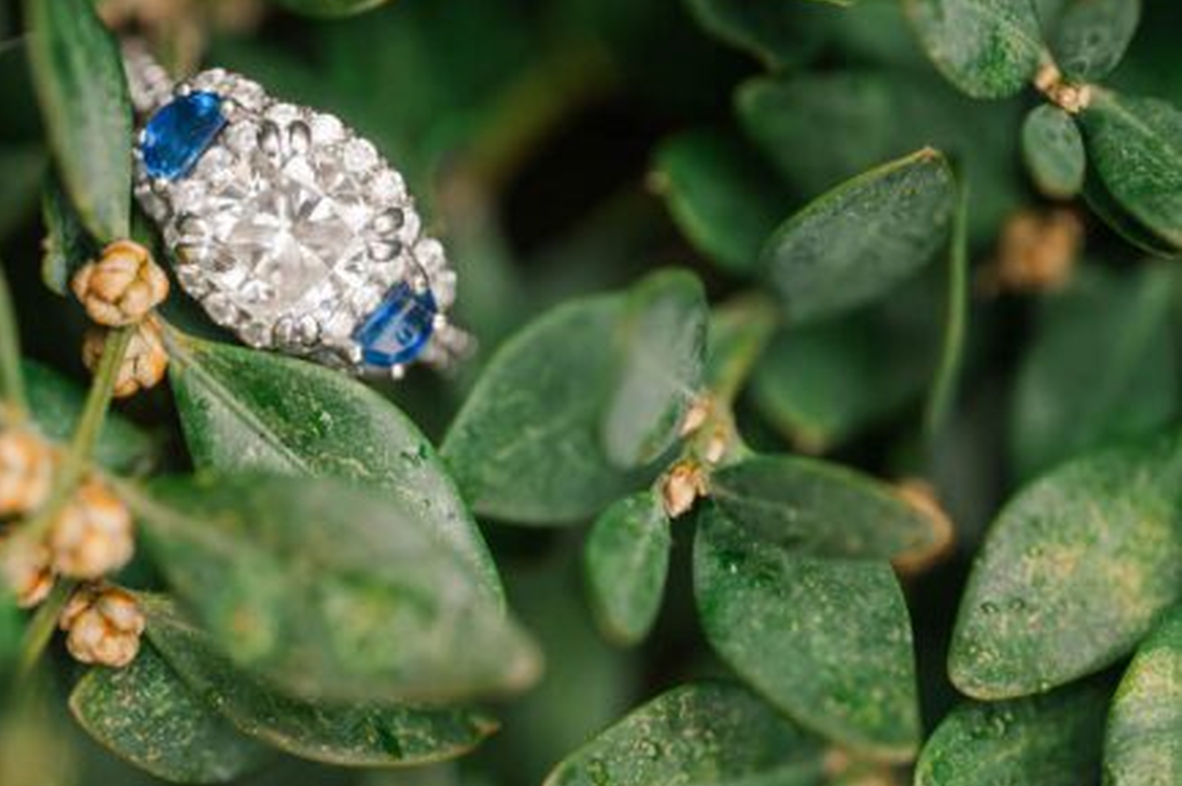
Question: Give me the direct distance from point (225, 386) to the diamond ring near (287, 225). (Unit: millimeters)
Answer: approximately 8 millimeters

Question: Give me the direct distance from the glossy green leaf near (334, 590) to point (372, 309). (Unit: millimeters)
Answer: approximately 22 millimeters

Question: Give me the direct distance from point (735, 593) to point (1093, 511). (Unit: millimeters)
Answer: approximately 18 millimeters

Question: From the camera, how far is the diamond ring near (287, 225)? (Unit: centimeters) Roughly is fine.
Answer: approximately 17 centimeters

